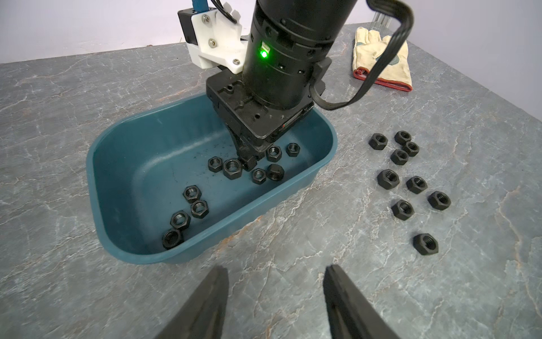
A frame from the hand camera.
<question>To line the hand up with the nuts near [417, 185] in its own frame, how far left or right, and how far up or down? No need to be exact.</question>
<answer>20 centimetres to the right, 5 centimetres down</answer>
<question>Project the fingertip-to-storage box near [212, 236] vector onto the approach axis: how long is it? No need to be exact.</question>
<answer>6 centimetres</answer>
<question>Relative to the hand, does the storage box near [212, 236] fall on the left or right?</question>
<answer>left</answer>
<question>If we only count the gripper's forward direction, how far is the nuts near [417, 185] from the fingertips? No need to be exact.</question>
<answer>16 centimetres</answer>
